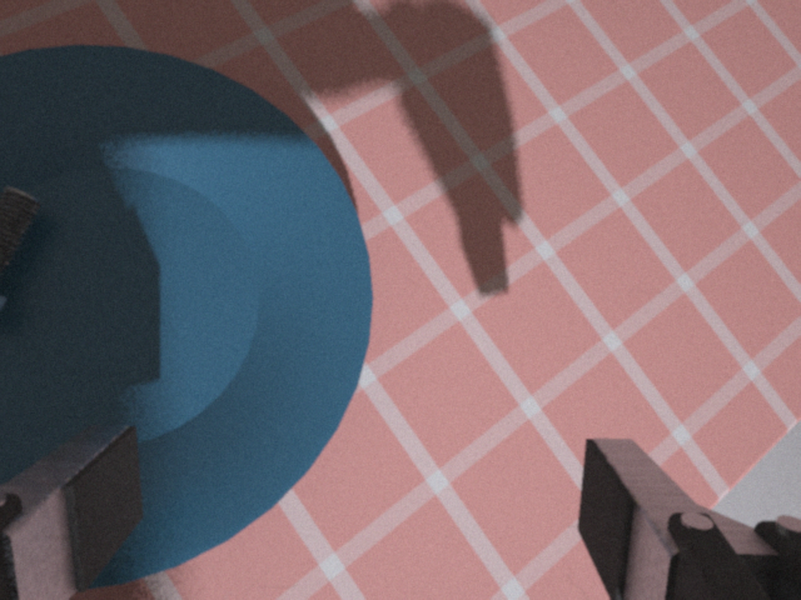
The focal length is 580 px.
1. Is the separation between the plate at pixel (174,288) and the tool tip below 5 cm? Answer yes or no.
No.
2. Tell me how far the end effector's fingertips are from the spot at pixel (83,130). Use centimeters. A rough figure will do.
13 cm.
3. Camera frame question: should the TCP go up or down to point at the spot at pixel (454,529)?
Down.
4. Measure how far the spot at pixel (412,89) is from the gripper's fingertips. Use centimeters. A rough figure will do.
14 cm.
